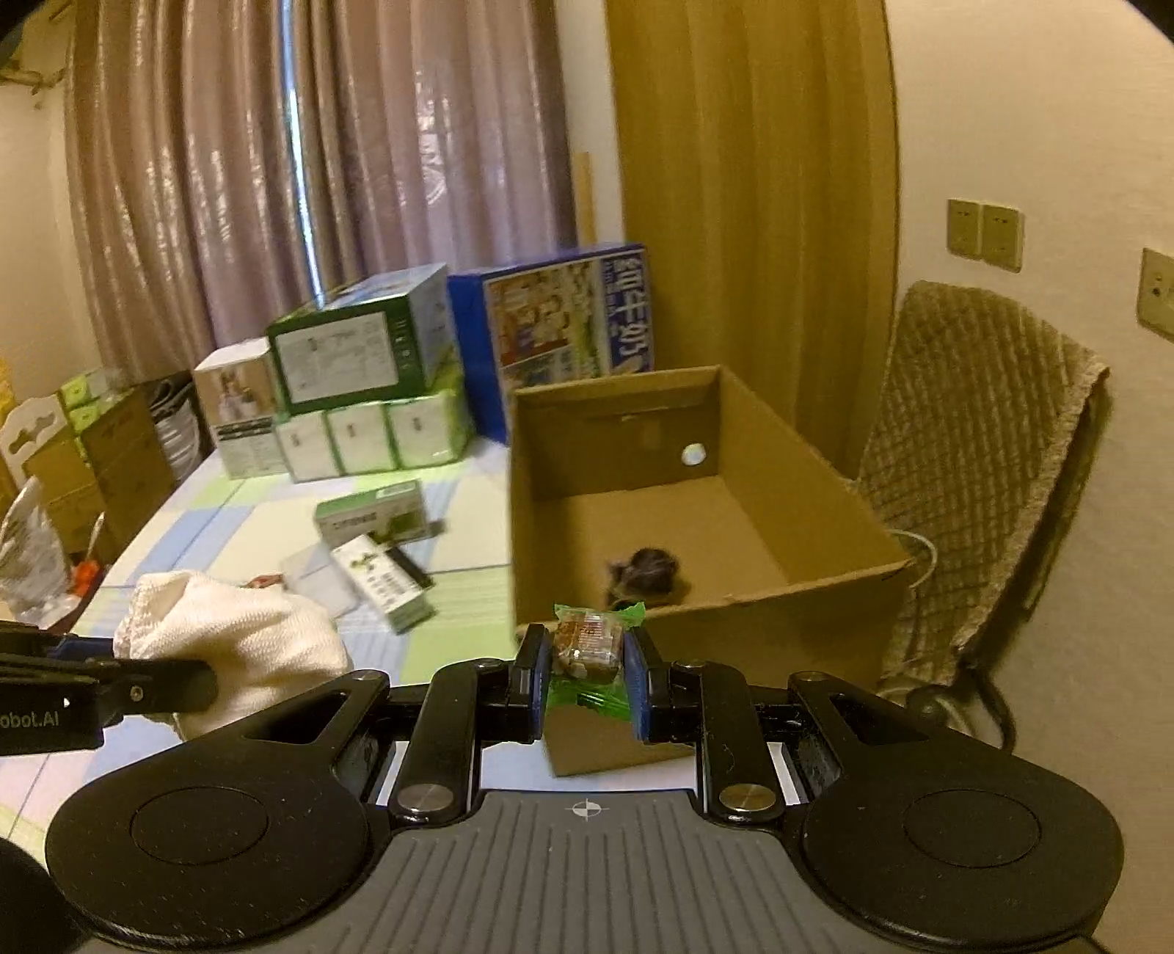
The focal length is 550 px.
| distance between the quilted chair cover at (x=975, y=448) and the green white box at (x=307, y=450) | 93.0 cm |
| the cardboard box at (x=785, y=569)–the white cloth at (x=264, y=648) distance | 40.9 cm |
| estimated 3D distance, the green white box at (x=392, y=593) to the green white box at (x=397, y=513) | 11.2 cm |
